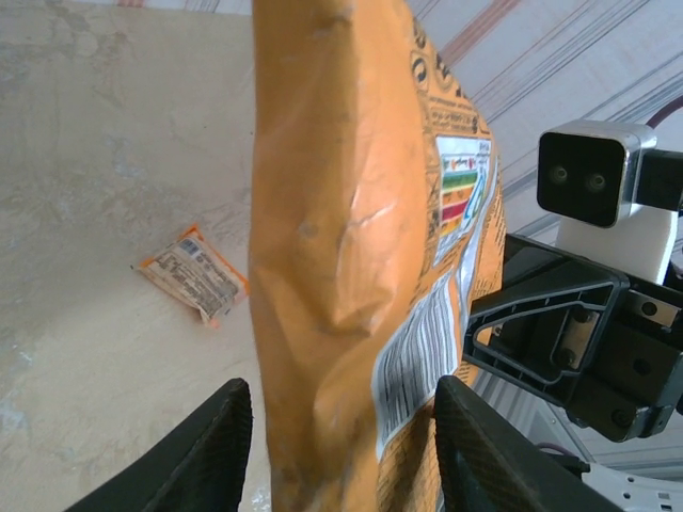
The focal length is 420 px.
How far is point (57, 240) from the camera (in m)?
0.36
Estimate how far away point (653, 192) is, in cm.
17.5
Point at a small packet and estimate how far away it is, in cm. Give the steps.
Position in the image: (195, 275)
Endpoints: (166, 248), (227, 313)
Apparent size = sqrt((227 - 166)^2 + (313 - 248)^2) = 89 px
Real size ≈ 8.8 cm
Depth = focal length * real size / apparent size = 420 * 8.8 / 89 = 41.5 cm
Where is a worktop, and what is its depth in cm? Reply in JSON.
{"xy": [96, 160], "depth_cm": 42.2}
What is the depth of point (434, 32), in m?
0.64
